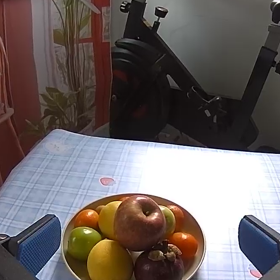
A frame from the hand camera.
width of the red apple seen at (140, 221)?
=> Around 6.0 cm across.
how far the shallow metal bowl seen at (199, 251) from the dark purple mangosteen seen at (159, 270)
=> About 8.2 cm apart.
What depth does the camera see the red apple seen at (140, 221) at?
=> Looks like 34.4 cm.
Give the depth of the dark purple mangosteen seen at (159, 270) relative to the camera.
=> That's 33.3 cm.
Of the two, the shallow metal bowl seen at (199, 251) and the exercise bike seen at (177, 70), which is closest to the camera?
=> The shallow metal bowl is the nearer one.
